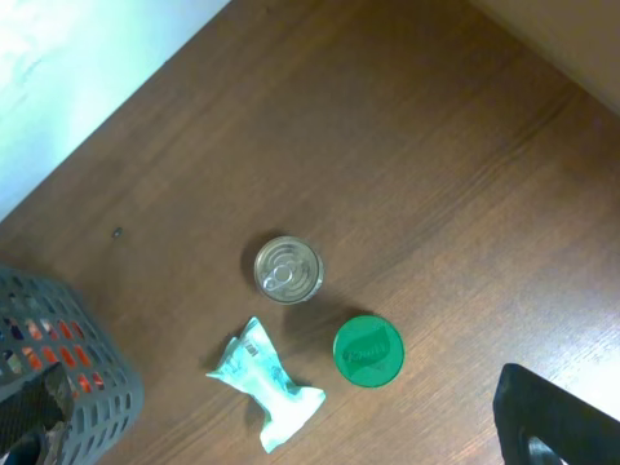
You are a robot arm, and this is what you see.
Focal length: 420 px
To grasp the green-lidded jar at pixel (368, 348), the jaws have to slide right.
The gap from the gripper tips to the metal can at pixel (287, 260) is around 37.8 centimetres.
In the gripper's forward direction, the gap from the tips to the green-lidded jar at pixel (368, 348) measures 23.7 centimetres.
